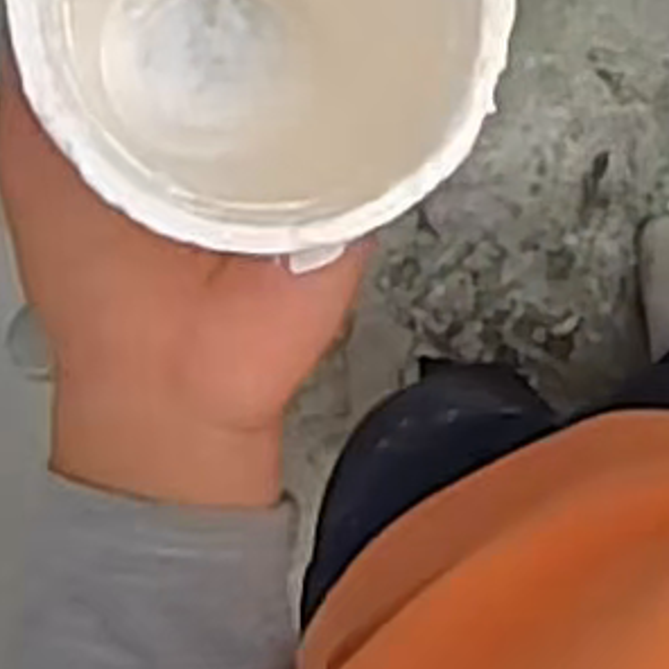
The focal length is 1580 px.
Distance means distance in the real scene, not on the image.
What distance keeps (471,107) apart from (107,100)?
0.424 feet

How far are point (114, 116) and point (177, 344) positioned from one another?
0.062 m

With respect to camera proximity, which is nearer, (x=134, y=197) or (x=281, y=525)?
(x=134, y=197)

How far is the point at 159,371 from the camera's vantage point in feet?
1.235

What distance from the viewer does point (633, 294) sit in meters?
1.383

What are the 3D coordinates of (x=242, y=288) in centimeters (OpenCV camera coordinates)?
(-2.2, -1.1, 38.2)

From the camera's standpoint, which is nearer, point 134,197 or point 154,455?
point 134,197

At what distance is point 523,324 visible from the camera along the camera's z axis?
1407 mm

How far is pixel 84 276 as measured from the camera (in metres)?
0.376

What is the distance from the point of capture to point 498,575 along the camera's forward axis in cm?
41.3

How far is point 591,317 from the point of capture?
4.572 feet

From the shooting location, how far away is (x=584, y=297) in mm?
1394

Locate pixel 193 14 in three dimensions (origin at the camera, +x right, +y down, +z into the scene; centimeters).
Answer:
(-3.5, -8.1, 39.9)

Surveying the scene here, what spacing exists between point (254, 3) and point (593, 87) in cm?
101.0

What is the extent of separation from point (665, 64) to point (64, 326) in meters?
1.068

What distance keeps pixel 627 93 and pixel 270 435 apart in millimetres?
1036

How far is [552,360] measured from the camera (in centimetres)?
139.9

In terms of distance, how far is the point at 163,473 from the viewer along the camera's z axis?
15.14 inches

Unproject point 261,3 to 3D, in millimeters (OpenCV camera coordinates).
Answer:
(-19, -84, 400)

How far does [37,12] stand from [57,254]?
3.95 inches
